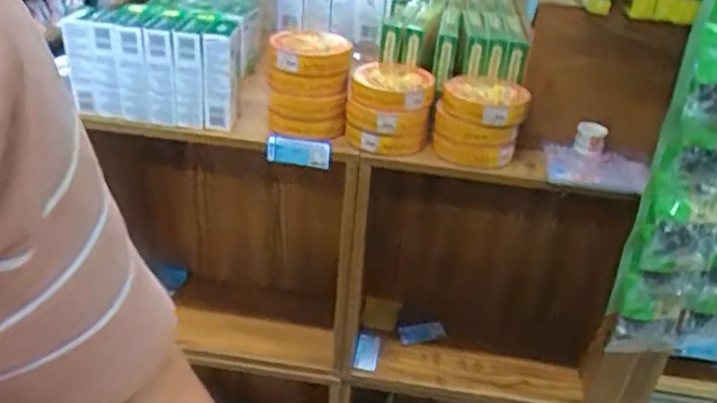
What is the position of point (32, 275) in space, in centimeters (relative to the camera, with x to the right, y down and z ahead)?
(-11.7, 2.7, 23.8)

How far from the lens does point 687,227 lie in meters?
0.763

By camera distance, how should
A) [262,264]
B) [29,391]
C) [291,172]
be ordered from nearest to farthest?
1. [29,391]
2. [291,172]
3. [262,264]

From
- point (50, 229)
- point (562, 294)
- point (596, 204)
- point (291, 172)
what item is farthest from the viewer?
point (291, 172)

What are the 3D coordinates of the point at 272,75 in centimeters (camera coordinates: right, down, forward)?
(-11.3, -16.6, 87.6)

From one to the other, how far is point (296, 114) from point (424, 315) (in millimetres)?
460

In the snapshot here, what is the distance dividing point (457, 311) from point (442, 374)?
0.358 feet

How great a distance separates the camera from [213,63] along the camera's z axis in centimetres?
85.6

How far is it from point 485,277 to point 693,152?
14.68 inches

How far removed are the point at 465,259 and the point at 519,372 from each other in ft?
0.703

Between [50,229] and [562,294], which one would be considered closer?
[50,229]

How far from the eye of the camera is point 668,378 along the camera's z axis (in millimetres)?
1071

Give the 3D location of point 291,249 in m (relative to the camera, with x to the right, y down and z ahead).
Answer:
(-0.116, 0.083, 1.147)

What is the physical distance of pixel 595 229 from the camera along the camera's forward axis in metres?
0.843

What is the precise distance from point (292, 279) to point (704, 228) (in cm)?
66.2

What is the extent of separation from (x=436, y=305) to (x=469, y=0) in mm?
512

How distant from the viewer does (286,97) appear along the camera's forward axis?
873 millimetres

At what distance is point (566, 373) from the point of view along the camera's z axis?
3.373 ft

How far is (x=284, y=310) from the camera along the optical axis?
1.191m

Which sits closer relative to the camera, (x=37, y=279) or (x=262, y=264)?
(x=37, y=279)

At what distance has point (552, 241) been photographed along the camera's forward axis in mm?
895

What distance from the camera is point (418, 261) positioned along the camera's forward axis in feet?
3.464

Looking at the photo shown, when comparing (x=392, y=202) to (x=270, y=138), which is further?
(x=392, y=202)
